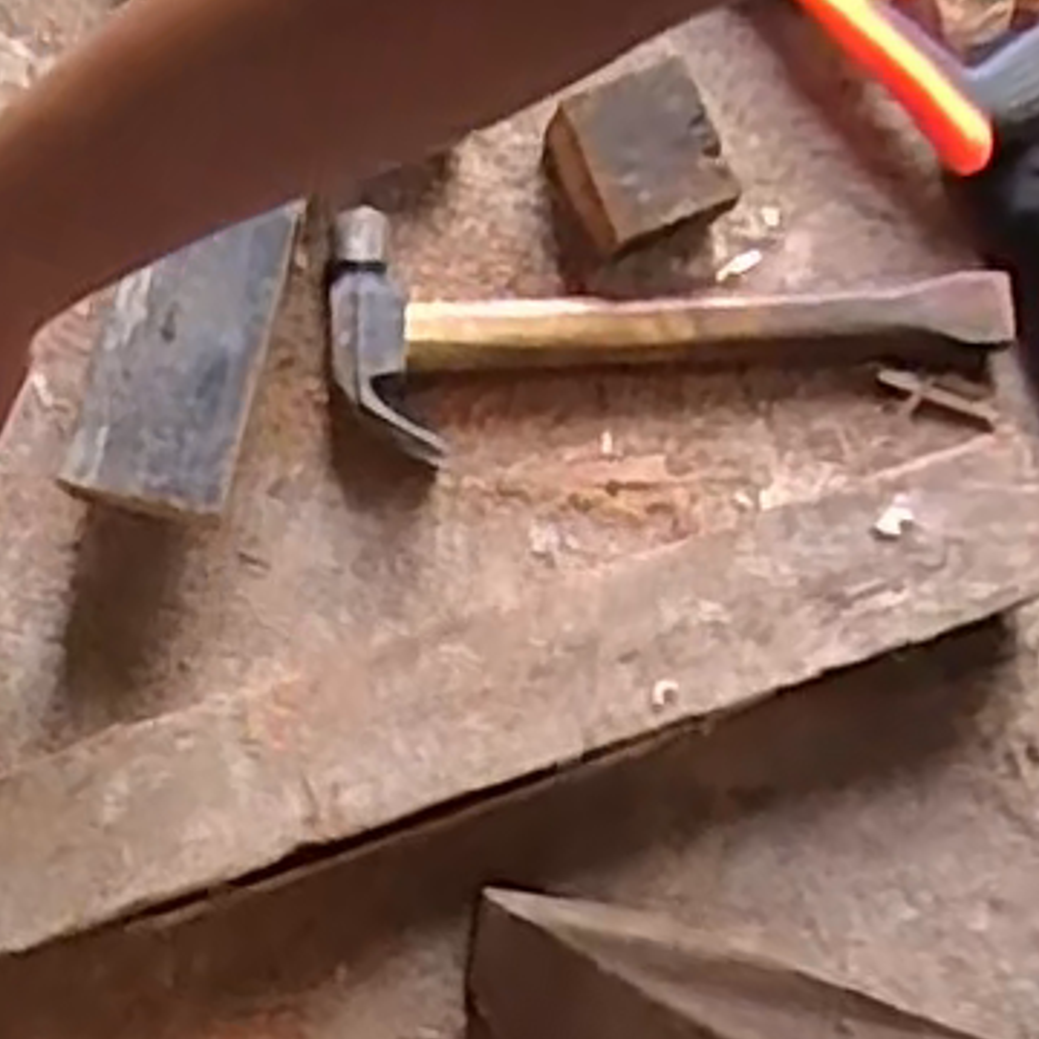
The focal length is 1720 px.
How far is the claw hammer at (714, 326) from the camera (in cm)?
63.8
